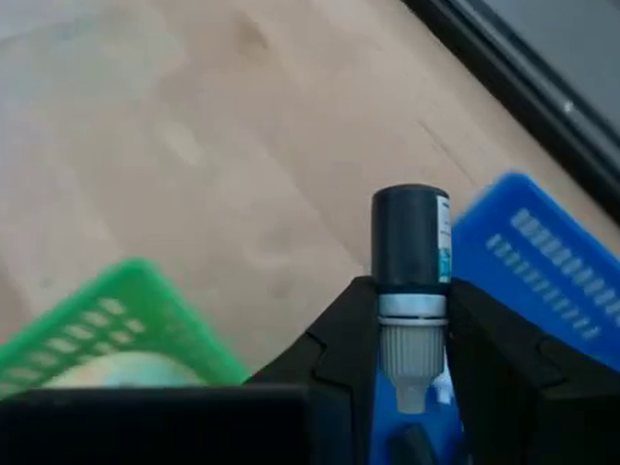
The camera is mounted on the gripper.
Q: how far to the small bottle @ <410, 274> from the fingertips
A: 1.5 centimetres
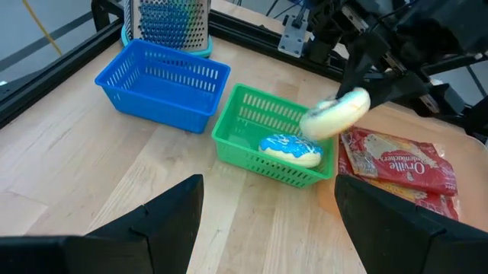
Q: how far to the blue-iced doughnut @ <290, 149> from the fingertips
A. 13.7 centimetres B. 9.7 centimetres C. 19.5 centimetres D. 6.8 centimetres
A: C
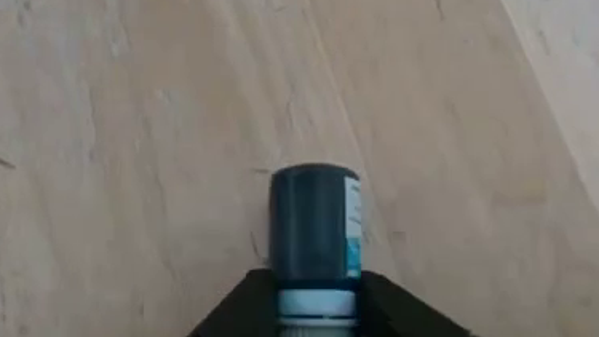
Q: how far to the small bottle @ <313, 257> from the fingertips
A: 1.7 centimetres
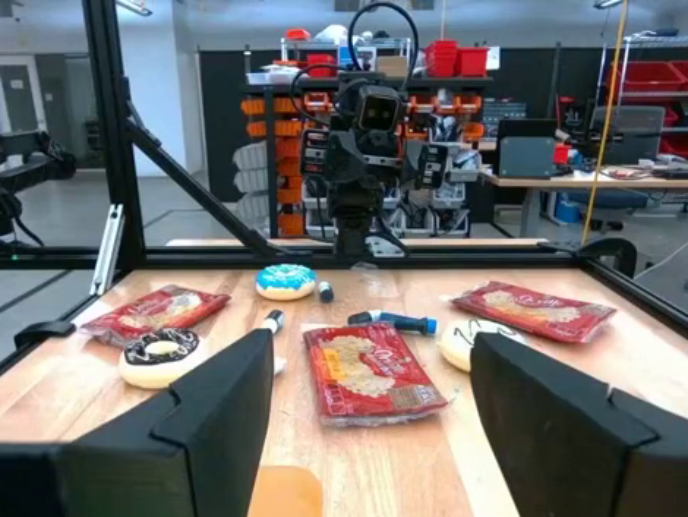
Q: how far to the packets @ <369, 371> from the fingertips
A. 48.6 centimetres B. 33.5 centimetres
A: B
